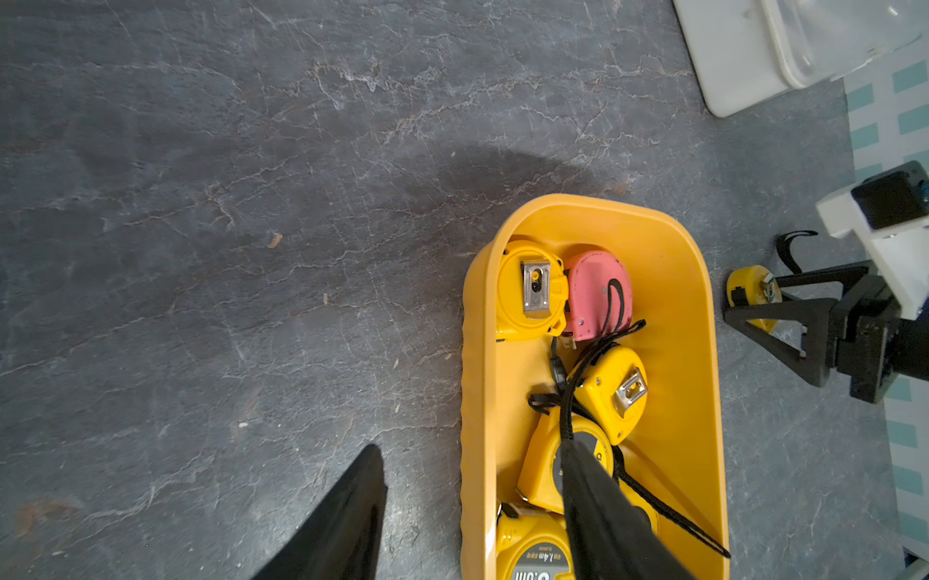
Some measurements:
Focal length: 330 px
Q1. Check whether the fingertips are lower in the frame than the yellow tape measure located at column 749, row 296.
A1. yes

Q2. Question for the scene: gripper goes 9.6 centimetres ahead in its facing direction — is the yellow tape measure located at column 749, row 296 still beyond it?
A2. yes

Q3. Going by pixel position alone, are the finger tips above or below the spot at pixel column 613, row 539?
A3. above

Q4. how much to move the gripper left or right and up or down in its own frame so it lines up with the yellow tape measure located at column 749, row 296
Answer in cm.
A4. 26.3 to the right, then 6.0 down

